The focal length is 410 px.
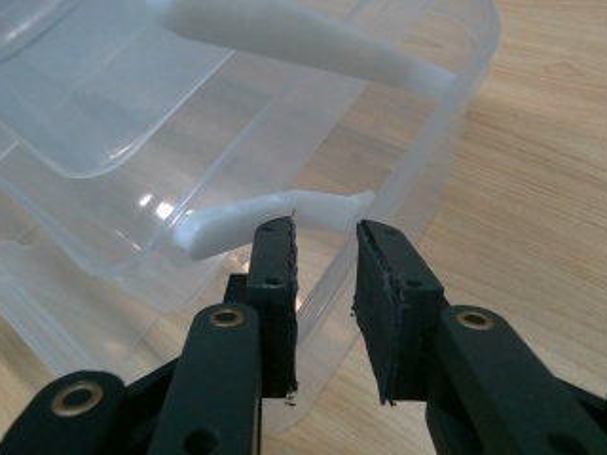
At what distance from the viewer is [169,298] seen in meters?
0.22

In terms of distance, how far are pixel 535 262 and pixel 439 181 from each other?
0.06 m

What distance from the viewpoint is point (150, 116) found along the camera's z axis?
0.946ft

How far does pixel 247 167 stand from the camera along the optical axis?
0.26 meters

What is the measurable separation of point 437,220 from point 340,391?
102mm

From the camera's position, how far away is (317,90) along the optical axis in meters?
0.28

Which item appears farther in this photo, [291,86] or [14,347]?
[291,86]

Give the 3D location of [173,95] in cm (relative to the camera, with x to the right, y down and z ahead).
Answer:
(-9.4, -9.6, 29.5)

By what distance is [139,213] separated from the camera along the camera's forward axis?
0.25m

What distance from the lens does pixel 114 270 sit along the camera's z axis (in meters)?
0.23

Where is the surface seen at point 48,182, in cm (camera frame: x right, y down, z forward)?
(-17.6, -3.1, 27.6)

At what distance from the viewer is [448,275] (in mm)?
207

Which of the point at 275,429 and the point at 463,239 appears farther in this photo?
the point at 463,239

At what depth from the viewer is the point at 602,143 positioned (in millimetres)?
230

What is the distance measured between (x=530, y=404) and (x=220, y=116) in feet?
0.86

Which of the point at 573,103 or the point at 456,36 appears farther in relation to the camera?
the point at 456,36

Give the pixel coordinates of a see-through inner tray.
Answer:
[67,105]

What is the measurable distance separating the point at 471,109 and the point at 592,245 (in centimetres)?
10.5
